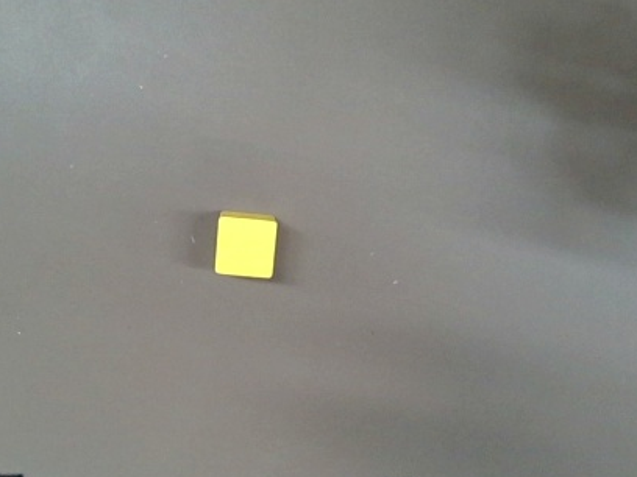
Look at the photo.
Does the yellow block have a width larger than 0.07 meters? No.
